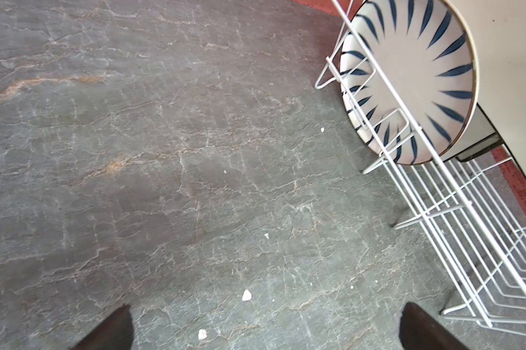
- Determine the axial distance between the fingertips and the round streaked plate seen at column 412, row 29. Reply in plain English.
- 271mm forward.
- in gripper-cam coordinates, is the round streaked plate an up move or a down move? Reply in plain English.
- I'd say up.
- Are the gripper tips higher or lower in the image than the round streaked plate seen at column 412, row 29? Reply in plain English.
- In the image, the gripper tips appear lower than the round streaked plate seen at column 412, row 29.
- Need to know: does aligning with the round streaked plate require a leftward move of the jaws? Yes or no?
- No.
